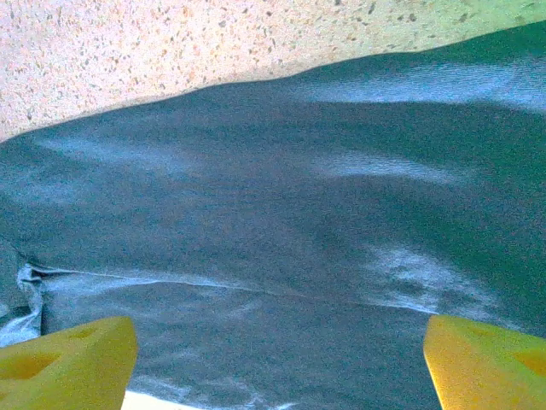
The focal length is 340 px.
- In this picture, how far from the camera is point column 472, row 372?
- approx. 7.2 cm
- Compute the depth of point column 124, row 116 in camera coordinates.
- approx. 21.6 cm
- Which one is less deep in the scene, point column 150, row 160 or point column 18, row 280?
- point column 150, row 160
- How far is point column 185, row 81 from me, looking through this camera?
- approx. 19.3 cm
- Which of point column 123, row 120 and point column 346, row 282 is at the greater distance from the camera?
- point column 123, row 120
